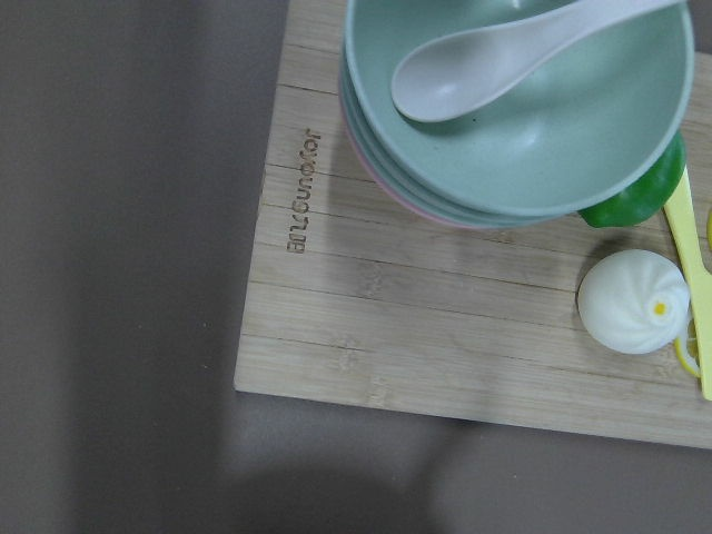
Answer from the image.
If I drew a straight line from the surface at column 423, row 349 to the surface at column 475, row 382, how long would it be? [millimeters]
38 millimeters
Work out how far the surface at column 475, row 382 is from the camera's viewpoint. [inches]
12.2 inches
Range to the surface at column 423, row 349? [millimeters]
305 millimeters
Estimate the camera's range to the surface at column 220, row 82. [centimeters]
30.3 centimeters
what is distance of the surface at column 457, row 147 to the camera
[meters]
0.238 meters
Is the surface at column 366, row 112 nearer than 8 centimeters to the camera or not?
no
